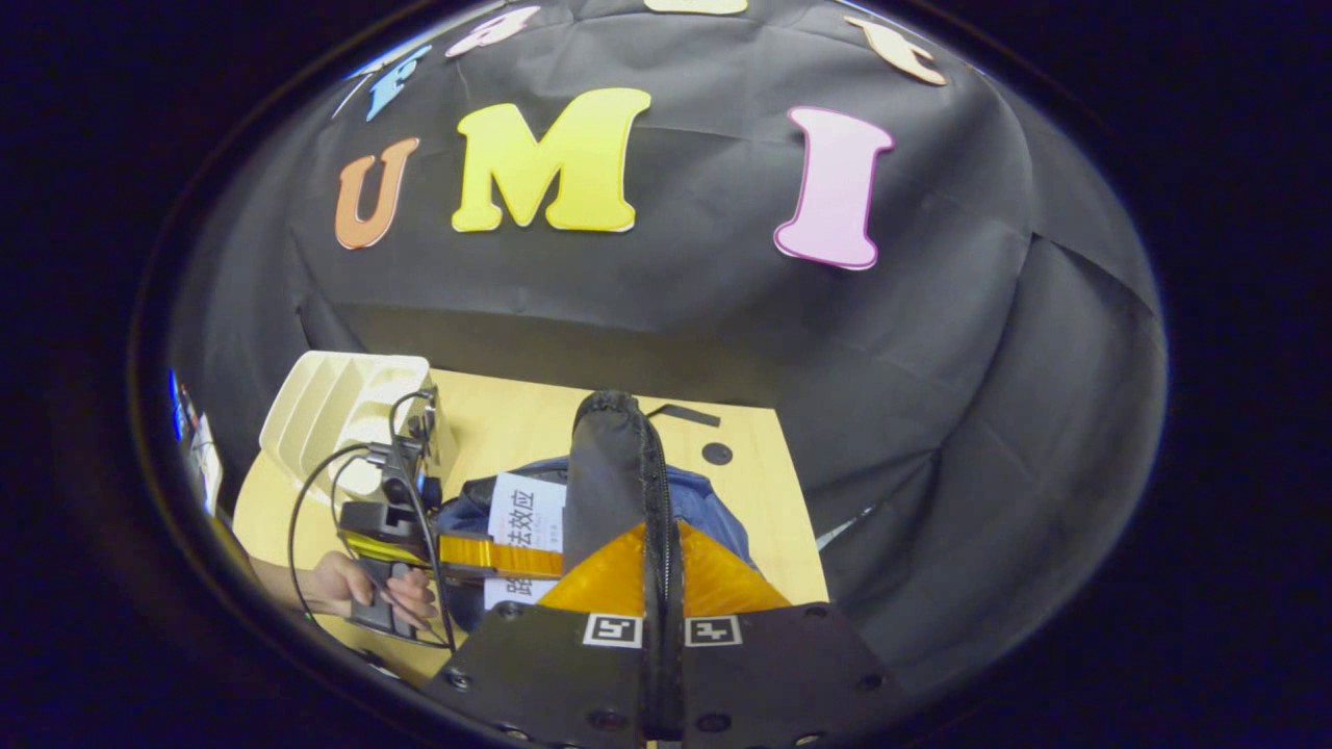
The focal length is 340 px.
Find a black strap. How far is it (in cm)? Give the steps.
Location: (681, 414)
Edges: (653, 409), (720, 419)
Span in the image = sqrt((720 - 653)**2 + (419 - 409)**2) = 68 px
Real span ~ 13.5 cm
Distance from the camera = focal length * real span / span in the image = 340 * 13.5 / 68 = 67.5 cm
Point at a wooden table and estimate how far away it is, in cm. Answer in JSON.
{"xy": [510, 416], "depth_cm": 63.1}
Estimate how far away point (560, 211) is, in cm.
46.3
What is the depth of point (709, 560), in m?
0.107
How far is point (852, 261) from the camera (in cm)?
42.8
